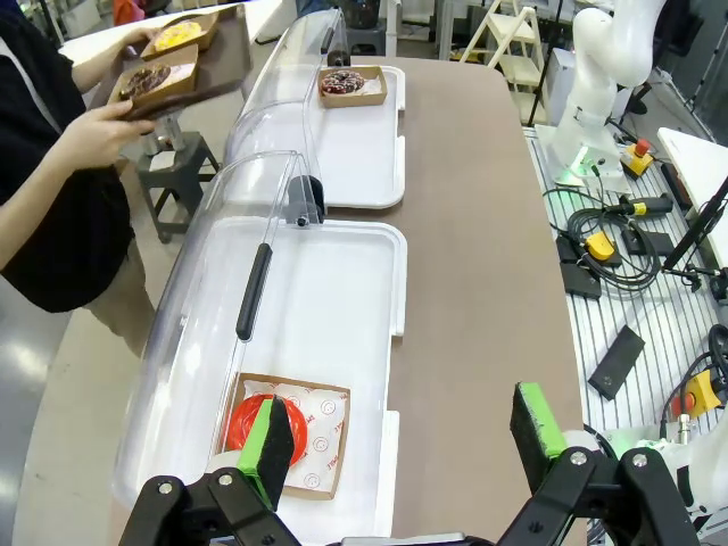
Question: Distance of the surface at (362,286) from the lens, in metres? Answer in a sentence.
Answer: Relative to the camera, the surface at (362,286) sits at a depth of 0.573 m.

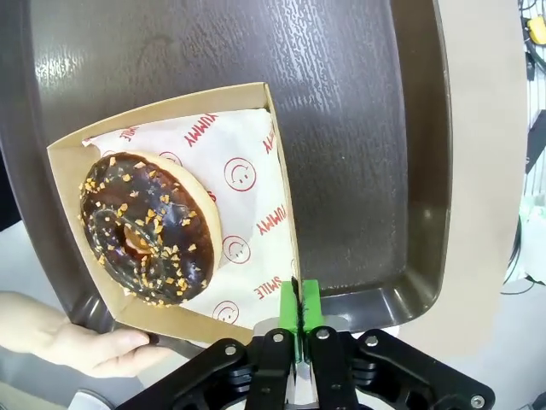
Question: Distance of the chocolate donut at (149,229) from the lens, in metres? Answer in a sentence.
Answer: Relative to the camera, the chocolate donut at (149,229) sits at a depth of 0.142 m.

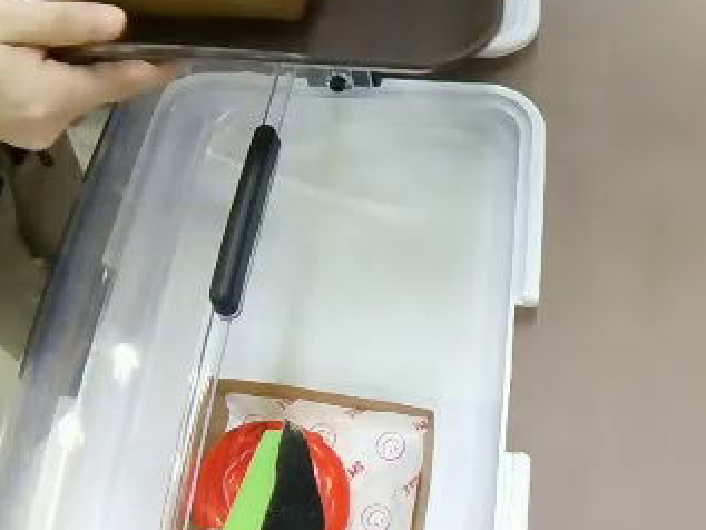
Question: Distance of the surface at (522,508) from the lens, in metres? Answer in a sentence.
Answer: Relative to the camera, the surface at (522,508) sits at a depth of 0.448 m.

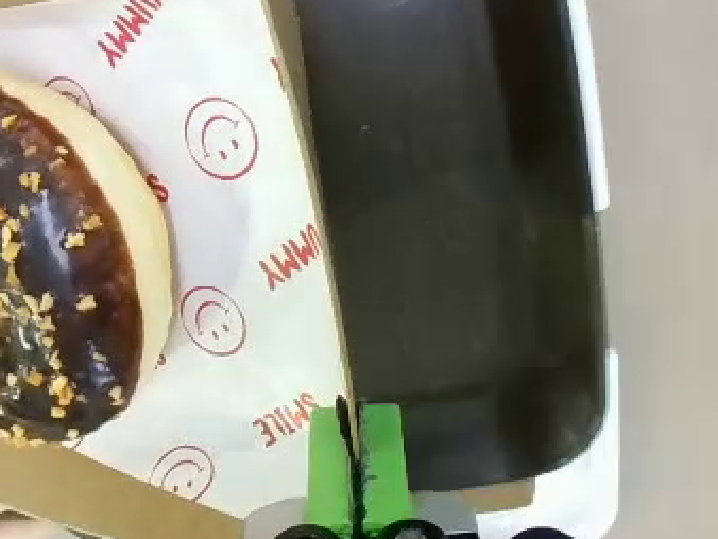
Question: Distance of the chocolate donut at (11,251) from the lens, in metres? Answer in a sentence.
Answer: Relative to the camera, the chocolate donut at (11,251) sits at a depth of 0.135 m.

